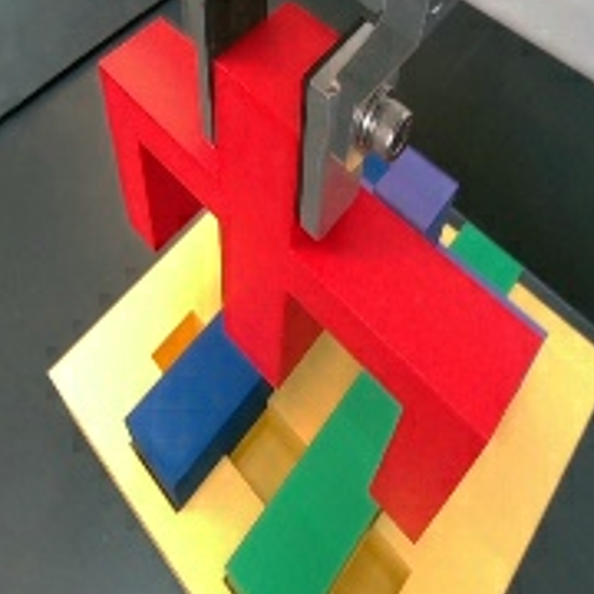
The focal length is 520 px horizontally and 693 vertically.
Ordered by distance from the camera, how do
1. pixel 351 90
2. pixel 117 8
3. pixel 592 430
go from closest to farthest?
pixel 351 90 < pixel 592 430 < pixel 117 8

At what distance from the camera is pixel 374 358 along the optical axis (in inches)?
5.80

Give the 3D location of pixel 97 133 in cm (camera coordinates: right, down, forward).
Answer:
(-17.6, -10.8, 43.5)

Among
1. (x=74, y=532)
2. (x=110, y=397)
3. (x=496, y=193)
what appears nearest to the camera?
(x=110, y=397)

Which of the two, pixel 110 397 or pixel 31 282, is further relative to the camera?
pixel 31 282

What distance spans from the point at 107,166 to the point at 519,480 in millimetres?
345

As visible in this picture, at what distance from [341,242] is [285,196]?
22mm

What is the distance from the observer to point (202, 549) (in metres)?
0.25

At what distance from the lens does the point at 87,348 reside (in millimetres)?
291

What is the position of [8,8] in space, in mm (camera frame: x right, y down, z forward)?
(-259, -195, 429)

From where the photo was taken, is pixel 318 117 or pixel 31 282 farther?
pixel 31 282

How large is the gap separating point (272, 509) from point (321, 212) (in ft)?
0.45

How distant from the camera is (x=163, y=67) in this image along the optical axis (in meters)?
0.18

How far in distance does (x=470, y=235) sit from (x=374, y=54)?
21.5 centimetres

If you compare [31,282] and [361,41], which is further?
[31,282]

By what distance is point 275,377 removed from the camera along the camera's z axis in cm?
20.1

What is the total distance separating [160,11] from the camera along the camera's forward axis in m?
0.51

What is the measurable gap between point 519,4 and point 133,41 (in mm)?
156

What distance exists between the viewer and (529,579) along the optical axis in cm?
31.2

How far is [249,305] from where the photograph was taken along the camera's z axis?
0.610 feet

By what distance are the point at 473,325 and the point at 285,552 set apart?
0.416 ft

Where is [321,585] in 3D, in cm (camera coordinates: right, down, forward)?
(1.0, 9.2, 22.4)

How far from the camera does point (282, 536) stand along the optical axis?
0.23m
